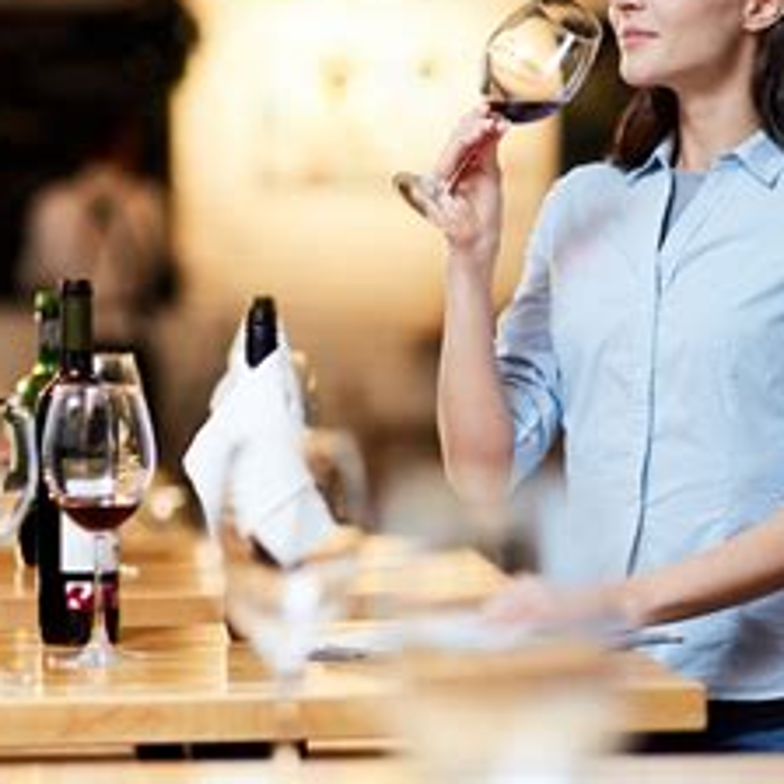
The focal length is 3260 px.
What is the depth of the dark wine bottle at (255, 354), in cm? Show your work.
Opposite edges: (260, 295), (260, 561)
Physical size ~ 26.4 cm
Apparent size = 561 - 295 = 266 px
Distance = focal length * physical size / apparent size = 3260 * 26.4 / 266 = 323.5 cm
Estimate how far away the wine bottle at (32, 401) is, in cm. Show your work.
Opposite edges: (51, 286), (19, 549)
Physical size ~ 31.0 cm
Apparent size = sqrt((51 - 19)**2 + (549 - 286)**2) = 265 px
Distance = focal length * physical size / apparent size = 3260 * 31.0 / 265 = 381.4 cm
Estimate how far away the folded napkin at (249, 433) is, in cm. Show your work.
Opposite edges: (238, 334), (297, 563)
Physical size ~ 15.9 cm
Apparent size = sqrt((297 - 238)**2 + (563 - 334)**2) = 236 px
Distance = focal length * physical size / apparent size = 3260 * 15.9 / 236 = 219.6 cm
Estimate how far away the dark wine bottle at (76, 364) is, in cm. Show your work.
Opposite edges: (60, 286), (81, 645)
Physical size ~ 34.8 cm
Apparent size = sqrt((81 - 60)**2 + (645 - 286)**2) = 360 px
Distance = focal length * physical size / apparent size = 3260 * 34.8 / 360 = 315.1 cm
